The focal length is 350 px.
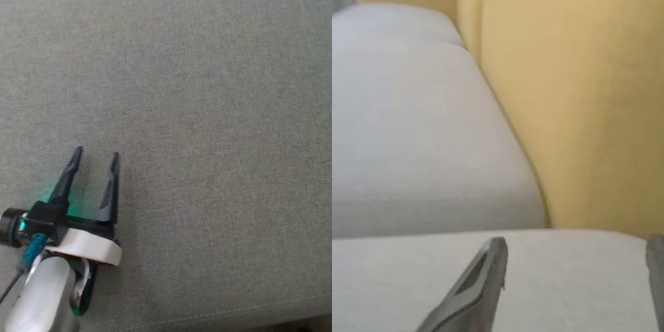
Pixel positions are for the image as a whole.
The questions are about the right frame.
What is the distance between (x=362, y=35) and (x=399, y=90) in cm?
62.8

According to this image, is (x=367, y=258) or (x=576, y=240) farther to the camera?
(x=576, y=240)

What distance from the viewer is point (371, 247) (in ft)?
1.05

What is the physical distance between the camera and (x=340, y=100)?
654 millimetres

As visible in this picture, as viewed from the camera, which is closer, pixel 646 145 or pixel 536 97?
pixel 646 145

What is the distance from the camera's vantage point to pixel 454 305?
0.08 meters

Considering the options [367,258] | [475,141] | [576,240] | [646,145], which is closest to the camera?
[367,258]

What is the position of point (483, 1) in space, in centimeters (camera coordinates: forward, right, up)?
(155.9, -4.7, 66.1)

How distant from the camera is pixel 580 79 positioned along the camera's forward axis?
1.479 feet

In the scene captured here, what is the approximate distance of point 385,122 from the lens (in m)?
0.59

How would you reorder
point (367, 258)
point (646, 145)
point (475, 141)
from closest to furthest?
point (367, 258)
point (646, 145)
point (475, 141)

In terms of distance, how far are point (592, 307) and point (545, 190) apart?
29.2 cm

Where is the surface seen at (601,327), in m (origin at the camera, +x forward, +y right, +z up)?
(0.229, 0.073, -0.116)

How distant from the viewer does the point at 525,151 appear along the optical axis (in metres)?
0.67

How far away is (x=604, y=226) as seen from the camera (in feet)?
1.47

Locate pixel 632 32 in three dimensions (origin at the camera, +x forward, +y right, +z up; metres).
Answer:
(0.370, 0.142, 0.142)

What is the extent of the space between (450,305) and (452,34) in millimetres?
1651

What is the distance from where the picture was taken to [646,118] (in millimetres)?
387

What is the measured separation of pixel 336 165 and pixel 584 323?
371 millimetres

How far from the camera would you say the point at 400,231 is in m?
0.44

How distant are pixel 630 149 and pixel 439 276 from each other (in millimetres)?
264

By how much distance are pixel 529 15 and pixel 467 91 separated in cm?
20.4
